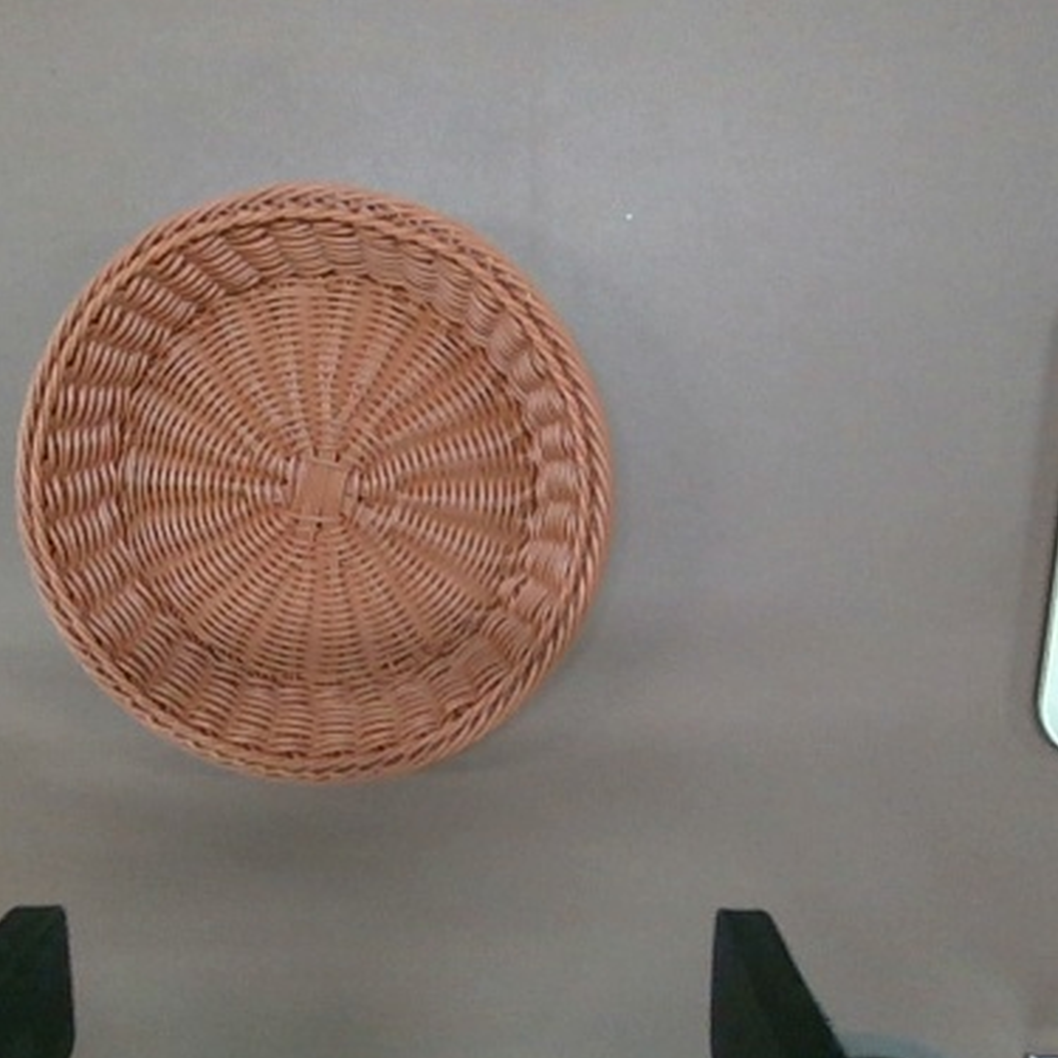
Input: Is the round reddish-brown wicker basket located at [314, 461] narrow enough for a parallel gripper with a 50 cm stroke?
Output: Yes
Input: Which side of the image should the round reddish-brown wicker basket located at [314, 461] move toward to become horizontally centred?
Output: right
